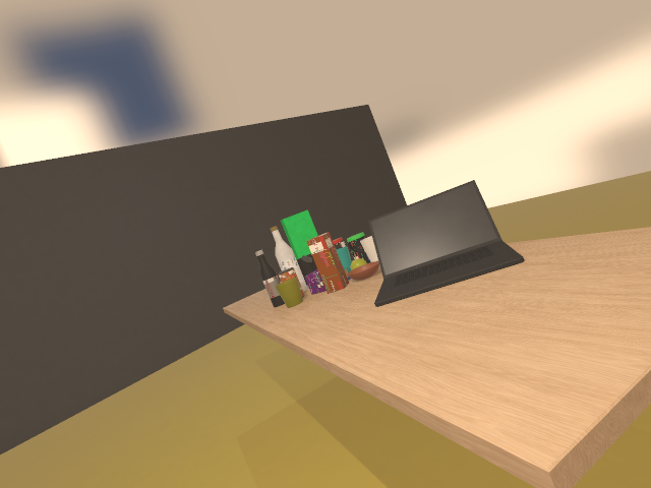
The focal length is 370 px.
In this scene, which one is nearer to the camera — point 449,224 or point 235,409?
point 449,224

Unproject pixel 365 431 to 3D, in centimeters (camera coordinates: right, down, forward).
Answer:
(16.4, 76.6, 150.6)

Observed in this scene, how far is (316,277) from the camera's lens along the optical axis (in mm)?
1380

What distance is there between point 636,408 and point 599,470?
857 mm

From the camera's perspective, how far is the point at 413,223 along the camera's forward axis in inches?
45.98

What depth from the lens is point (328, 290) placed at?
51.64 inches

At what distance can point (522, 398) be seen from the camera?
38.8 centimetres

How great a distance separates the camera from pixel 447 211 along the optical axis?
113.5 centimetres

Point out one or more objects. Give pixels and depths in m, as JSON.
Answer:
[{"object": "bottle", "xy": [287, 256], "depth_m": 1.546}, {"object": "bowl", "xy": [364, 273], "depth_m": 1.273}, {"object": "cup", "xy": [290, 292], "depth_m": 1.319}]

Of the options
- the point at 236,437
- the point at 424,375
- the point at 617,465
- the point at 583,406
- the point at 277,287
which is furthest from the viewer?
the point at 236,437

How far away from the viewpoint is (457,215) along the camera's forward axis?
1117mm

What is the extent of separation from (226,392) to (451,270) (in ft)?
7.05

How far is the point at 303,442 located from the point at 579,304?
1398 millimetres

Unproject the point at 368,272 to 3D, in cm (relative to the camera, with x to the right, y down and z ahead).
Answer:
(14.9, 10.0, 127.5)

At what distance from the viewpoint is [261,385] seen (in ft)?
7.99

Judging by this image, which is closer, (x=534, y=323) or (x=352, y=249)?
(x=534, y=323)

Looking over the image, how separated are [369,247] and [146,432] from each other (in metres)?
2.05

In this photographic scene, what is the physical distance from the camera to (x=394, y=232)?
1.18 metres
